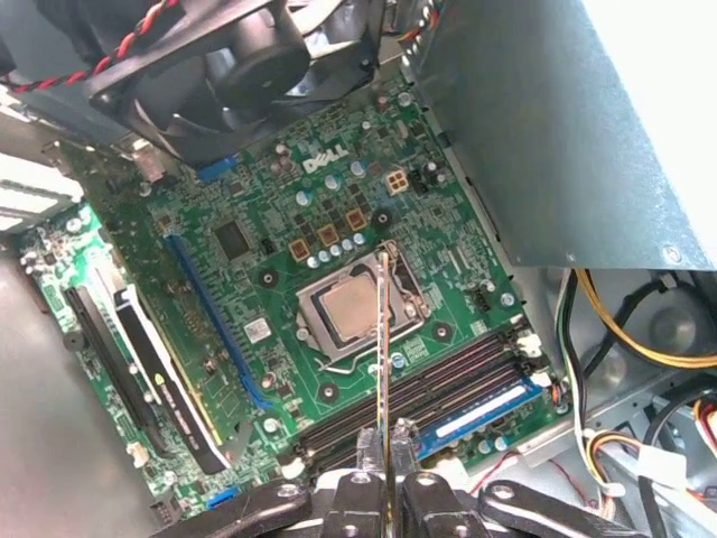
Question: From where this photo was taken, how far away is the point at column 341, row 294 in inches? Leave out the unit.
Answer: 10.0

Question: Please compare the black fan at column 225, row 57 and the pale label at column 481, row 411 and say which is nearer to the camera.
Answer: black fan

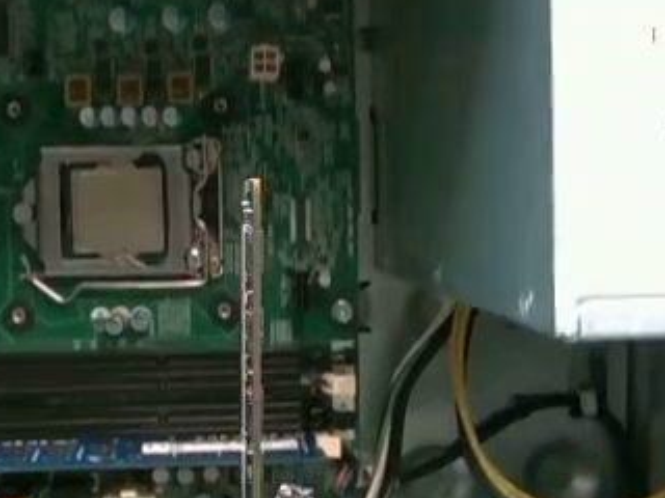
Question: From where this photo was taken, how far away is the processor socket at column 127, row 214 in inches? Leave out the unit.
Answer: 11.3

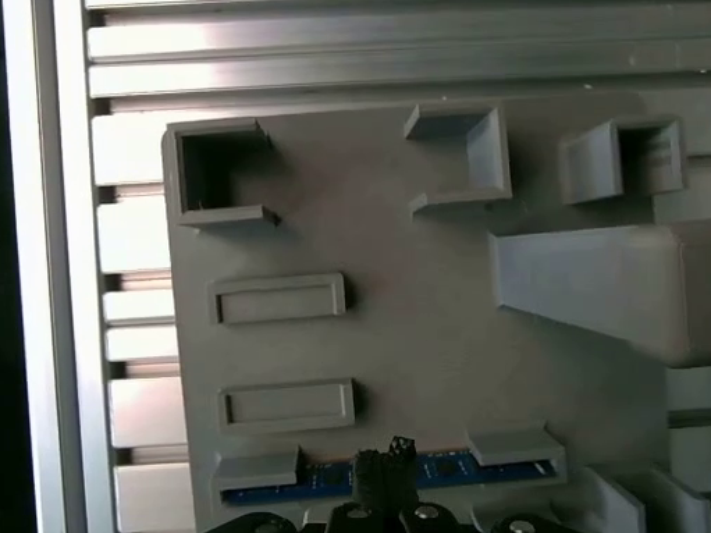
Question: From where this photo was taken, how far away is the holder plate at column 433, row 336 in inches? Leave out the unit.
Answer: 9.7

